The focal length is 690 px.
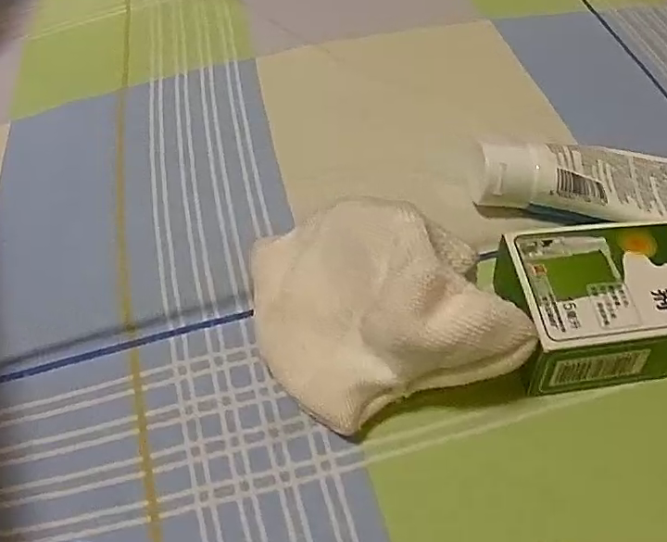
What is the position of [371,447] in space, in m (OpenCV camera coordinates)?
(0.013, 0.058, 0.224)

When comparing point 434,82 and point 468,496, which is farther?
point 434,82

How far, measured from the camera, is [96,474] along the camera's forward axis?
22.1cm

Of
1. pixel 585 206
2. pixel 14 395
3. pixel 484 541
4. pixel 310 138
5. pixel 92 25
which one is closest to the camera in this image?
pixel 484 541

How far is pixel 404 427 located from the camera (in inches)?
8.97

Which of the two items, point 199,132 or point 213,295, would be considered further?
point 199,132

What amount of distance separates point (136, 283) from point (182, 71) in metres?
0.147

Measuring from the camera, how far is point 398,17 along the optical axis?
390 millimetres

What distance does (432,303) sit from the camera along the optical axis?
202 mm

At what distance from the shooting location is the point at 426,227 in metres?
0.209

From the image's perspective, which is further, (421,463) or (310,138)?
(310,138)

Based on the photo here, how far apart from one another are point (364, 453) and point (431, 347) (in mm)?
46

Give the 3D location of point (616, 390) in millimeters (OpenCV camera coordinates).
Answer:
(102, 40, 232)

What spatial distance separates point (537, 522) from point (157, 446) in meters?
0.131

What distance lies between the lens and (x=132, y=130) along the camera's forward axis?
1.101 feet

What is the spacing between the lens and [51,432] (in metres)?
0.233

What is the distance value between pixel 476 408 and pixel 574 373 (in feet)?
0.118

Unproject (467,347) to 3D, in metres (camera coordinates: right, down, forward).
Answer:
(0.040, 0.022, 0.203)

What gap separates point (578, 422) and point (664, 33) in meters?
0.286

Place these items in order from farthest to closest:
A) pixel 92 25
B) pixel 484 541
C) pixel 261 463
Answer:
1. pixel 92 25
2. pixel 261 463
3. pixel 484 541

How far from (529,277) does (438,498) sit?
0.266 feet

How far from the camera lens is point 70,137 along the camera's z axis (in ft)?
1.105

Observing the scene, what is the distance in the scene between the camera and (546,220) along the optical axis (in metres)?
0.284
